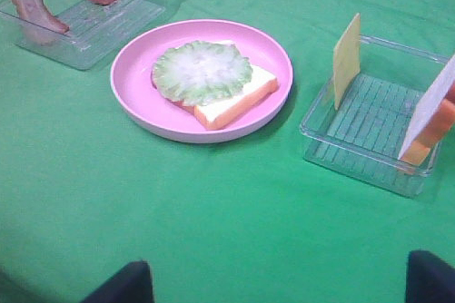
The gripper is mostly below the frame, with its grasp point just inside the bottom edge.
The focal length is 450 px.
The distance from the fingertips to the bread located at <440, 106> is 13.0 inches.
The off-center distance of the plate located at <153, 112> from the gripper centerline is 4.9 inches to the left.
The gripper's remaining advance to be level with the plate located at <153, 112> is 15.5 inches.
